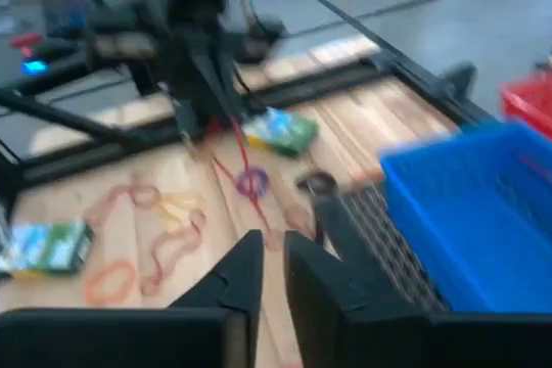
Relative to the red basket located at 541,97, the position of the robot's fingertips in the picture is lower.
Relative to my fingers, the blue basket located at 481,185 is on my right.
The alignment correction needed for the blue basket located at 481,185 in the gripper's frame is 18 cm to the right and 4 cm down.
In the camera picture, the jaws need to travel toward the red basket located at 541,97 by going up.
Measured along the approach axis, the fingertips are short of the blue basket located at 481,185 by 16 cm.
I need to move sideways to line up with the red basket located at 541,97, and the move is 24 cm to the right.
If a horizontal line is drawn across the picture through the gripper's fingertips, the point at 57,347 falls below it.
